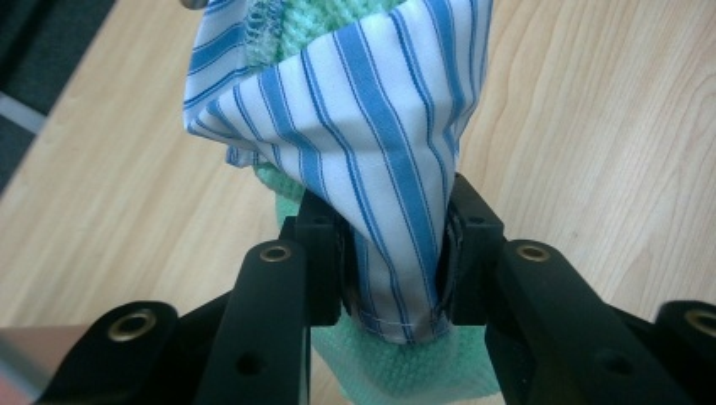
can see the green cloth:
Yes.
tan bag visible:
No.
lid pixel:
No lid in view.
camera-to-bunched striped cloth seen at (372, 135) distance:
0.073m.
